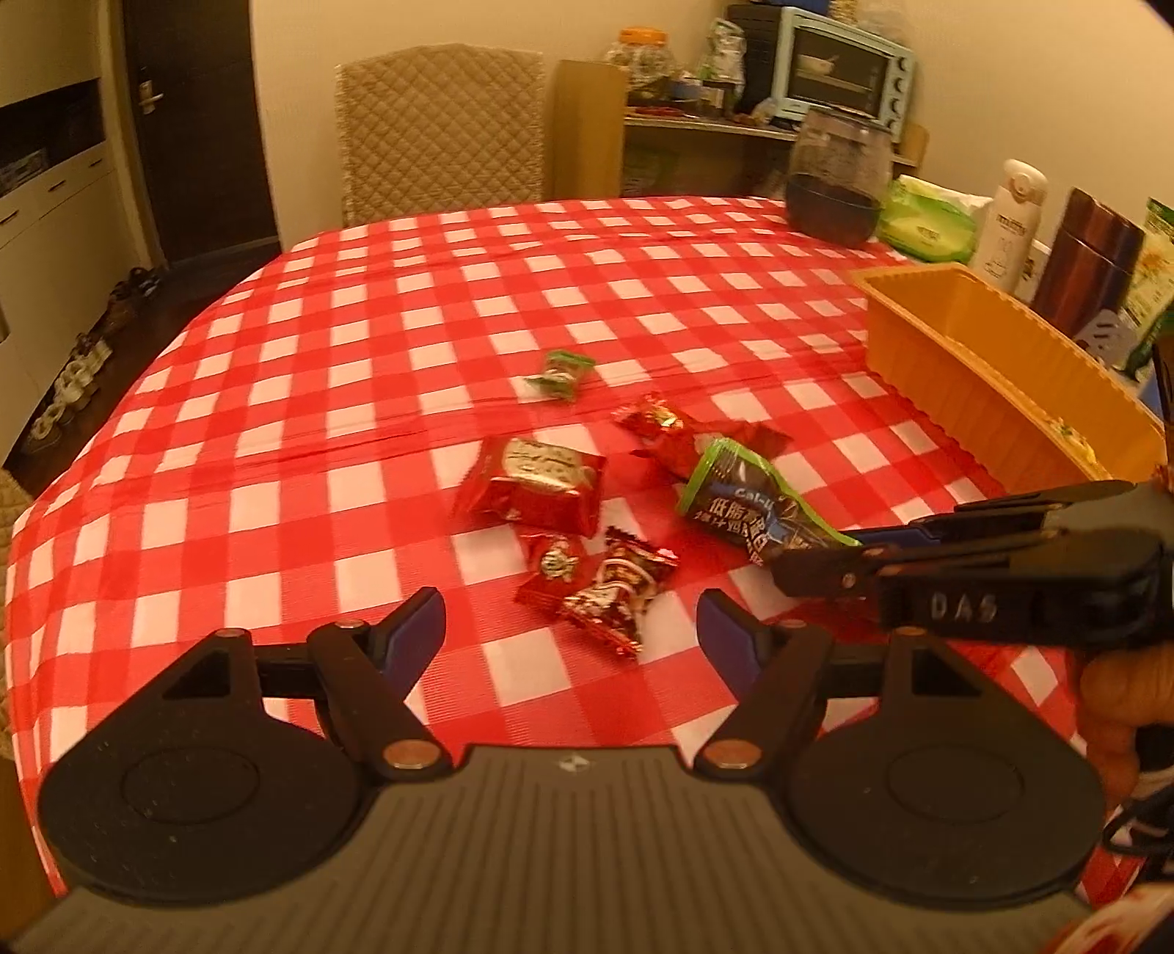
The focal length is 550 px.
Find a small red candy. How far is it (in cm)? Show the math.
Location: (519, 478)
Opposite edges: (470, 470), (600, 495)
Span in pixels = sqrt((600 - 470)^2 + (495 - 470)^2) = 132 px
True span: about 5.9 cm
Depth = focal length * true span / span in pixels = 550 * 5.9 / 132 = 24.6 cm
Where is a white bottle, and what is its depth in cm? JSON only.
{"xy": [1012, 216], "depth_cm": 42.5}
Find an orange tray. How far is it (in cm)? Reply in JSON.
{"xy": [1004, 359], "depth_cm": 36.9}
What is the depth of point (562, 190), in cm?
124.1
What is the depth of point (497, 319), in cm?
37.9
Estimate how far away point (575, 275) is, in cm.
43.2
